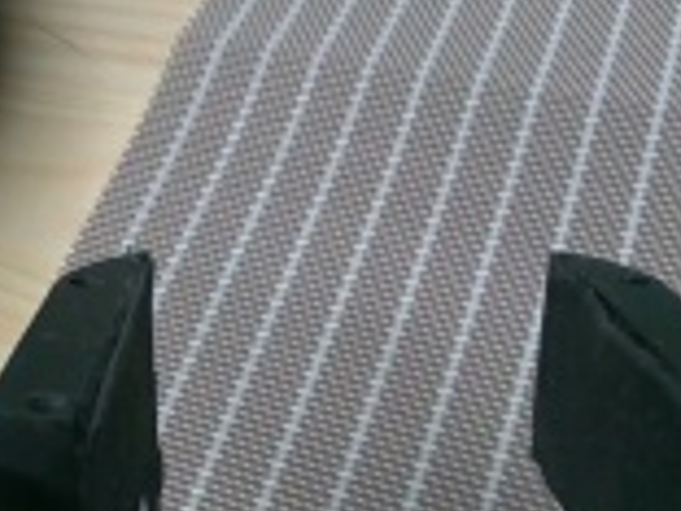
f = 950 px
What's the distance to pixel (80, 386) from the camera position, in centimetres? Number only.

7.4

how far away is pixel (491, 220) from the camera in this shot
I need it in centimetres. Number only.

20.0

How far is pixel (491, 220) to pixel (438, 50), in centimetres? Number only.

4.9

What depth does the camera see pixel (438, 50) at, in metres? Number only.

0.226

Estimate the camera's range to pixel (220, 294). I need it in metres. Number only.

0.198

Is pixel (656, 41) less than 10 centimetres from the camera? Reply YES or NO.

NO.

